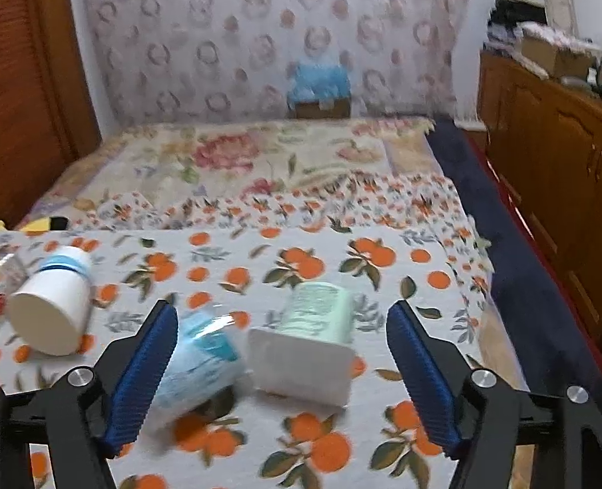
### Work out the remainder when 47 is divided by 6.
The remainder is 5

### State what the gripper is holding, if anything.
Nothing, its jaws are open

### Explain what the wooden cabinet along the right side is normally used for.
A cabinet is normally used for storing things.

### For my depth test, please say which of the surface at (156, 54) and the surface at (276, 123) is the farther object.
The surface at (156, 54).

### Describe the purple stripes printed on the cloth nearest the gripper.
It has orange and leafy prints, not purple stripes

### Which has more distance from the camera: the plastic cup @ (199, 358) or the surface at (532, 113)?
The surface at (532, 113).

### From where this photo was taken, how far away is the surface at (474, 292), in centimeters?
61.0 centimetres.

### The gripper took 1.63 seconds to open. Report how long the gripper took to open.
The gripper took 1.63 seconds to open.

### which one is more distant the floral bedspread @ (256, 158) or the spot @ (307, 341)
The floral bedspread.

